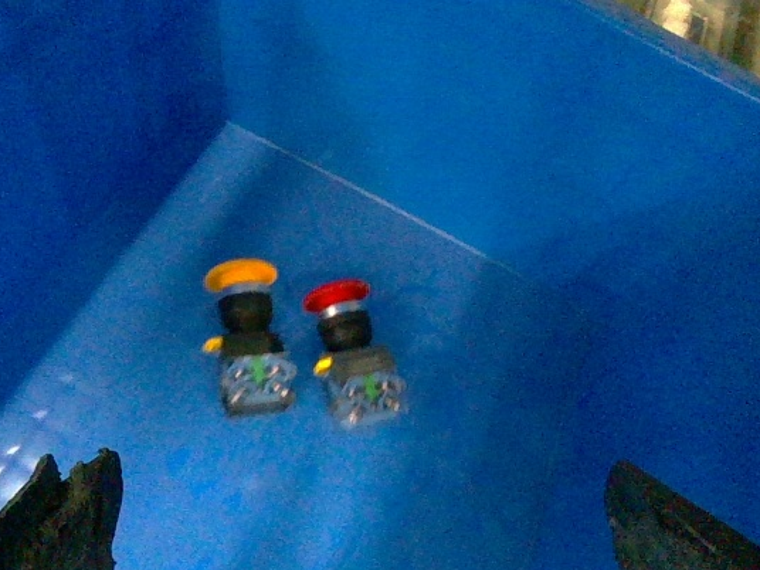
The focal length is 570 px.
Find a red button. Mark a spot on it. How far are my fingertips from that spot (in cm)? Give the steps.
Where the fingertips would meet: pixel (362, 474), depth ≈ 10.0 cm
Red button: pixel (341, 291), depth ≈ 33.2 cm
Forward = object depth − fingertip depth = 33.2 − 10.0 = 23.2 cm
Right of the fingertips ≈ 0.5 cm
Down from the fingertips ≈ -5.5 cm
Total distance = √(forward² + right² + down²) = √(23.2² + 0.5² + (-5.5)²) = 23.8 cm
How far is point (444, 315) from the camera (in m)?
0.362
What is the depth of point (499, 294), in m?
0.375
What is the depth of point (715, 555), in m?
0.077
